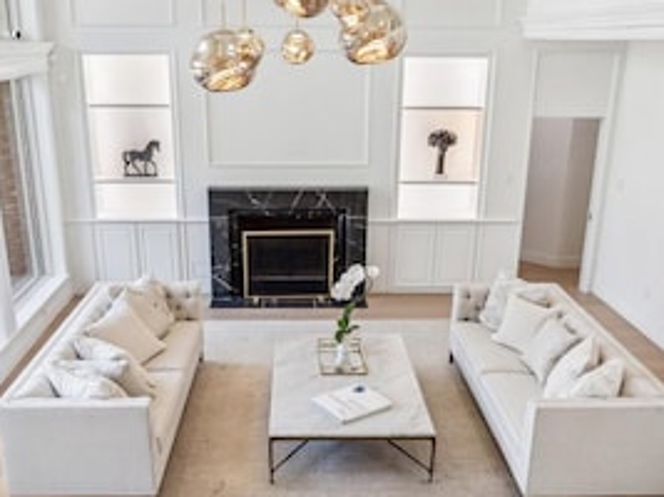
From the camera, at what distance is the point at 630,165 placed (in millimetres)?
7626

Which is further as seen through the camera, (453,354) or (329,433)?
(453,354)

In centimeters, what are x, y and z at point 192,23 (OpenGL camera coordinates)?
(-144, 228, -749)

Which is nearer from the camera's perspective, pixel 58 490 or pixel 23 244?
pixel 58 490

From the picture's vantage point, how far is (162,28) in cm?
749

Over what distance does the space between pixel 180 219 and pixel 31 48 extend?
226 centimetres

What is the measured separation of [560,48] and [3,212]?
5.88 metres

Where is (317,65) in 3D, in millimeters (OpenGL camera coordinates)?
(-171, 1891, -7671)

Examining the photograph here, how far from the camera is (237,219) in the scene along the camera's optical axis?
782 centimetres

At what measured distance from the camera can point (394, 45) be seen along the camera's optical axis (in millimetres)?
3768

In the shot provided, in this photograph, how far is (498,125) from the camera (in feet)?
26.2

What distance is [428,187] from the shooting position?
824 cm

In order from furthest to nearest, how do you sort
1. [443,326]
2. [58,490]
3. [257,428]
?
1. [443,326]
2. [257,428]
3. [58,490]

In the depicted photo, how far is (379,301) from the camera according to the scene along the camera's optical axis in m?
8.04

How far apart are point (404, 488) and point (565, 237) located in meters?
5.62

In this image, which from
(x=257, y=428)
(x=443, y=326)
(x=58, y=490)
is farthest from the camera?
(x=443, y=326)

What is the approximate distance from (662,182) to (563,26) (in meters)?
1.76

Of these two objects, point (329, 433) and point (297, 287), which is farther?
point (297, 287)

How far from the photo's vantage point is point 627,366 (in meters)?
4.73

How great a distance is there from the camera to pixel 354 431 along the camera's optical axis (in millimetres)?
4575

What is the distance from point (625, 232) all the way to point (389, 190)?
2515 mm

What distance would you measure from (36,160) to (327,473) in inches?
190

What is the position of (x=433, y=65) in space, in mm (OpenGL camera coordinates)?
(1081, 1946, -7940)
